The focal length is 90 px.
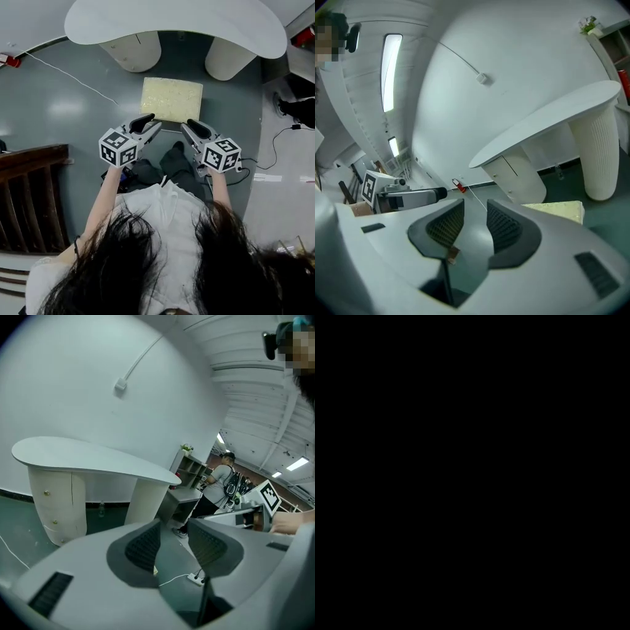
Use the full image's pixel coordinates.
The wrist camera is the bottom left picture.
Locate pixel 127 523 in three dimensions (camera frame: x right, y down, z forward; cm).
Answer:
(-33.0, 52.7, 90.0)

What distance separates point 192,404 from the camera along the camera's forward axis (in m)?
1.024

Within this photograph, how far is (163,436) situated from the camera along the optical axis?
42.00 inches

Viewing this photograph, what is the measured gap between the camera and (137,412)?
0.822 meters

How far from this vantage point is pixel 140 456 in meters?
1.050

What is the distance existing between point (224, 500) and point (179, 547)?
0.886 m

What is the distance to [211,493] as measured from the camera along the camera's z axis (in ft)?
3.656

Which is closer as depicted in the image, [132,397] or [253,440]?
[132,397]

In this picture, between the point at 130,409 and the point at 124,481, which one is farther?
the point at 124,481

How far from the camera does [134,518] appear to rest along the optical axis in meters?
0.828

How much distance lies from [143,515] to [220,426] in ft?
6.705

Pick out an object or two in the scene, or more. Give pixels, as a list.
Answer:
- table (85, 459)

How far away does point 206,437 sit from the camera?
1446mm

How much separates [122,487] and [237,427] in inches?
120.71

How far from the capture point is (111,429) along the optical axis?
2.573 ft

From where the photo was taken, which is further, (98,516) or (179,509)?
(179,509)

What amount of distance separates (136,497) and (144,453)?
507mm

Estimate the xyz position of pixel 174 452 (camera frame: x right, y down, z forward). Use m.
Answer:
(0.232, -0.272, 1.258)
